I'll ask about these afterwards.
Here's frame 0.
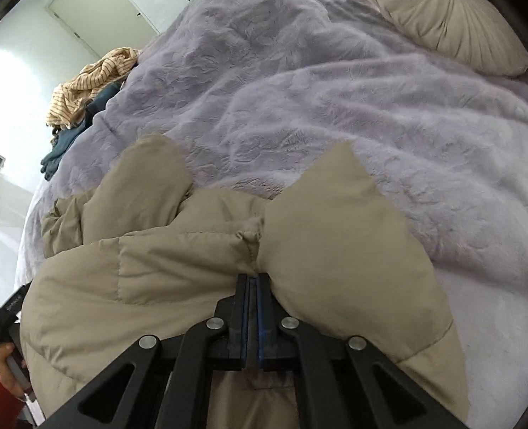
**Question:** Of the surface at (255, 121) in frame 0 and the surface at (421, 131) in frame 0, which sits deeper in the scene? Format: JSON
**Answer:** {"estimate": "surface at (255, 121) in frame 0"}

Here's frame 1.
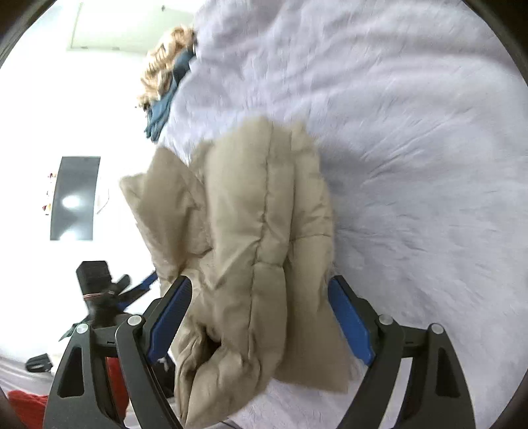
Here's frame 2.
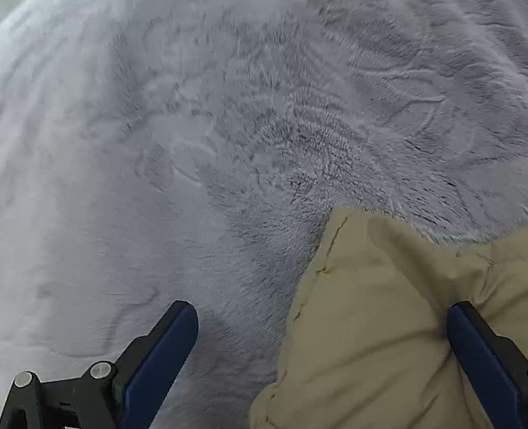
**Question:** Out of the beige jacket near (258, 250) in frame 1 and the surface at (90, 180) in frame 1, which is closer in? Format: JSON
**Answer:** {"estimate": "beige jacket near (258, 250) in frame 1"}

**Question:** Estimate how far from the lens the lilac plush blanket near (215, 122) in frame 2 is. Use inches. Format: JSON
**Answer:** {"estimate_in": 5.3}

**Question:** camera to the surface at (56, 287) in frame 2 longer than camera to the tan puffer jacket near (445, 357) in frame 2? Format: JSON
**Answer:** {"estimate": true}

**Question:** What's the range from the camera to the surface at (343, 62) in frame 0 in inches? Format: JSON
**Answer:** {"estimate_in": 10.0}

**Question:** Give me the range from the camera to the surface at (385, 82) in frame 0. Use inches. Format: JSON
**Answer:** {"estimate_in": 8.3}

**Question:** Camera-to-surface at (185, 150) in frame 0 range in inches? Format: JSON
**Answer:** {"estimate_in": 10.7}

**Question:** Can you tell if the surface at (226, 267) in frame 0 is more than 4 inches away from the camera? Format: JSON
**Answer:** {"estimate": true}

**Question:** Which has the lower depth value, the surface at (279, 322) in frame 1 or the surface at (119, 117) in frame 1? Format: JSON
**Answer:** {"estimate": "surface at (279, 322) in frame 1"}

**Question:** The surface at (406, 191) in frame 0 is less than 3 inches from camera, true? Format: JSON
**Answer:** {"estimate": false}

